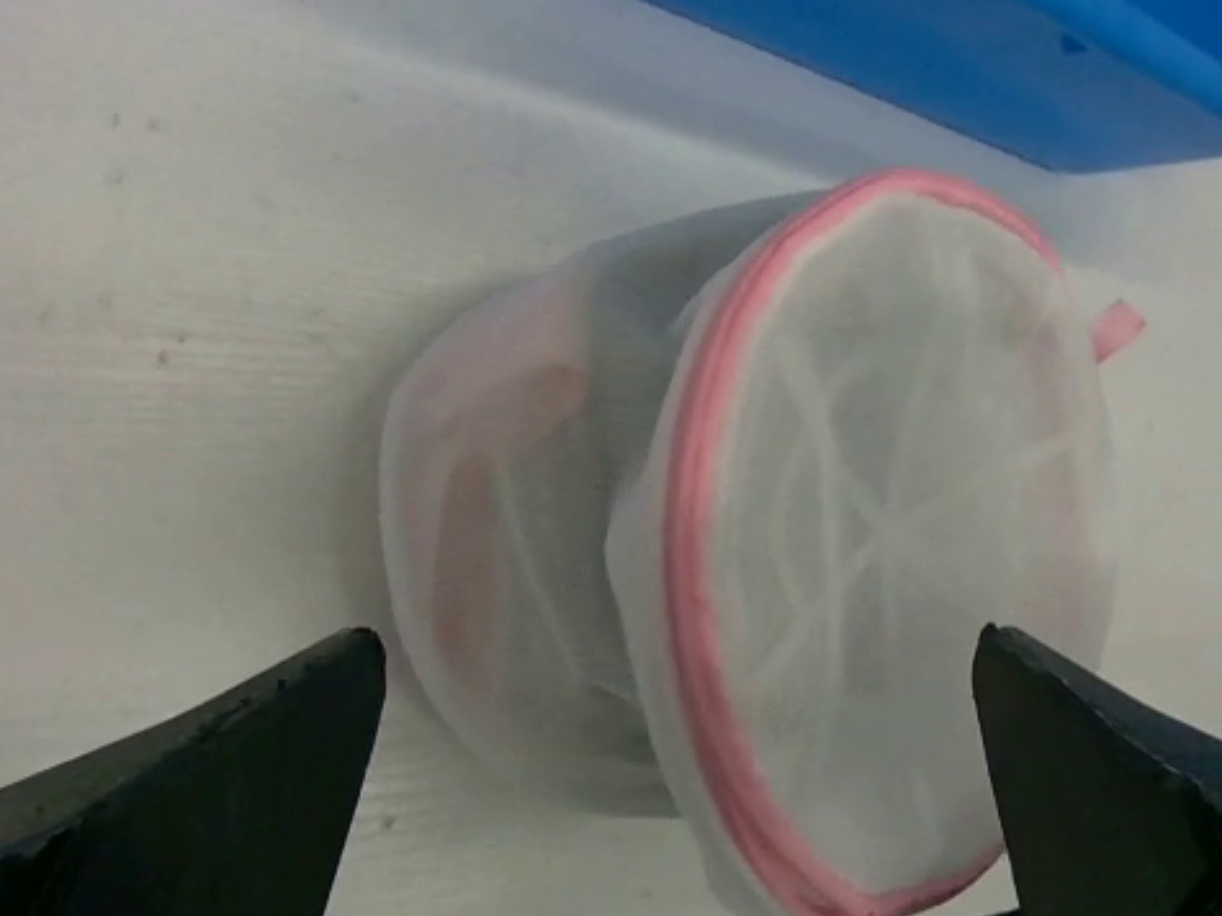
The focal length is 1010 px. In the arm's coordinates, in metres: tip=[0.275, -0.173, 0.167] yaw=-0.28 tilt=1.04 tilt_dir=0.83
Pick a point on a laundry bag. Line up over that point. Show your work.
Laundry bag: at (721, 485)
Spot straight below the gripper: (355, 589)
Gap right in the picture ≈ 0.021 m
Gap up in the picture ≈ 0.026 m
Picture right, in the arm's axes = (cos(yaw), sin(yaw)) = (cos(-0.28), sin(-0.28)) = (0.961, -0.276)
Picture up, in the arm's axes = (-sin(yaw), cos(yaw)) = (0.276, 0.961)
Move = gap right × picture right + gap up × picture up = 0.021 × (0.961, -0.276) + 0.026 × (0.276, 0.961) = (0.027, 0.019) m
Target = tip + move = (0.275, -0.173) + (0.027, 0.019) = (0.302, -0.154) m
Length of the move = √(0.027² + 0.019²) = 0.033 m
Lined up before moving (within 0.02 m)? 0.033 ≥ 0.02, so no
